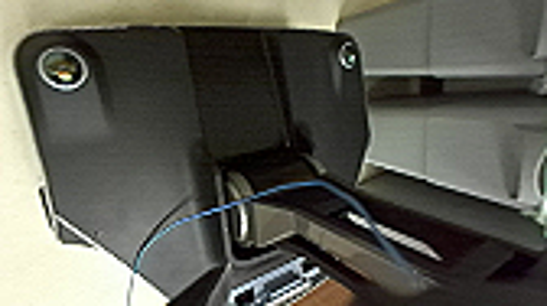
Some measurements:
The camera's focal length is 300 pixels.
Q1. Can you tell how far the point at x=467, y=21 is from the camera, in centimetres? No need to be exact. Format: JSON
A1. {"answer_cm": 67}

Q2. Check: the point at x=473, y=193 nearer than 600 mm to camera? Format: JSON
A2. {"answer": false}

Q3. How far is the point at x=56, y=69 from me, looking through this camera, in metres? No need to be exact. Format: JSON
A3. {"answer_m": 0.38}

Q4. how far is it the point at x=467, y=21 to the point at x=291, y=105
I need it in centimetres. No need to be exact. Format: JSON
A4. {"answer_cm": 46}

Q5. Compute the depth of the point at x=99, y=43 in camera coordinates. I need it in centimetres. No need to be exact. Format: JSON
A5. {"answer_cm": 42}

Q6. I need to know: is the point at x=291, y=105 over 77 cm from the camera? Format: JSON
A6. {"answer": false}

